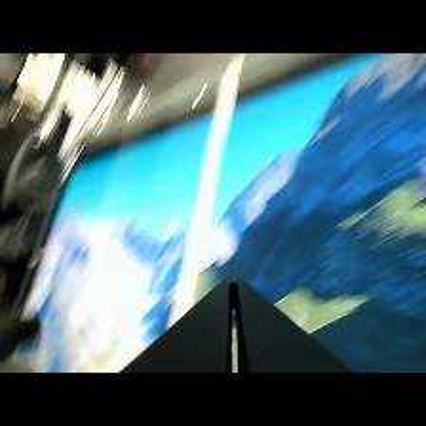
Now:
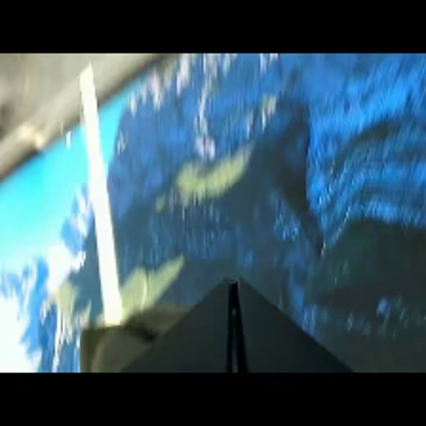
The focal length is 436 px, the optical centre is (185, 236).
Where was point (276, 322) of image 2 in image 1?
on the gripper
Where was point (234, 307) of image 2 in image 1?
on the gripper
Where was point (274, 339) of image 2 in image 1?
on the gripper
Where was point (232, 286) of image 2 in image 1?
on the gripper
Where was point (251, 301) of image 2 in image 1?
on the gripper
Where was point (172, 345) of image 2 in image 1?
on the gripper
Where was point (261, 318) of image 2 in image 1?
on the gripper
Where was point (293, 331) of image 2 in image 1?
on the gripper
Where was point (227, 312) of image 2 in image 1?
on the gripper
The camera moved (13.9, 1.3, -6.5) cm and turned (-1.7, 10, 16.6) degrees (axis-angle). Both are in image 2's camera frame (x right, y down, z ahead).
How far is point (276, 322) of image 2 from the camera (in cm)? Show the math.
In image 1: it moves with the camera, so can't triangulate
Estimated depth ≈ 12.5 cm
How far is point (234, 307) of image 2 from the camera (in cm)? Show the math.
In image 1: it moves with the camera, so can't triangulate
Estimated depth ≈ 14.2 cm
